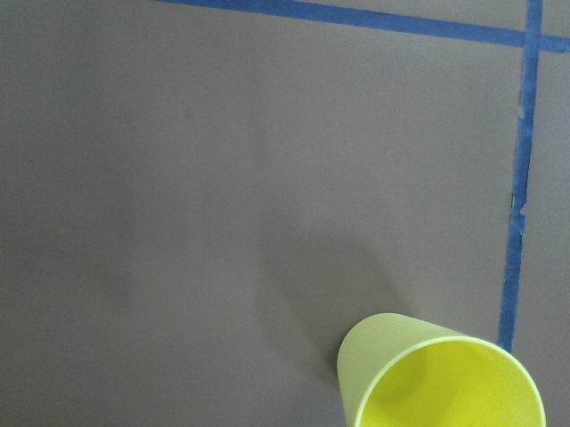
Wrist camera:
the spot at pixel (54,168) depth value: 221 mm
range the spot at pixel (425,77) to the spot at pixel (156,279): 190 mm
the spot at pixel (156,279) camera range: 226 mm
depth to the spot at pixel (540,346): 252 mm
depth to the spot at pixel (113,189): 224 mm
camera depth of the spot at pixel (129,198): 224 mm
